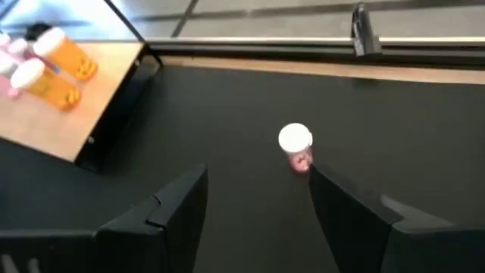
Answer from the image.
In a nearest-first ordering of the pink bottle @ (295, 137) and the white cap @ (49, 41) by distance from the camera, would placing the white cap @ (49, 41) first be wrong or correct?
wrong
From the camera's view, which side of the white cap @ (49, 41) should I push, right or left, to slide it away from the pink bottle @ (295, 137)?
right
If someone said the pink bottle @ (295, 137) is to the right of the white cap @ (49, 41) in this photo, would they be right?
yes
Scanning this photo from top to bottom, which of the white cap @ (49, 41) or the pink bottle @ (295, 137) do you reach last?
the pink bottle
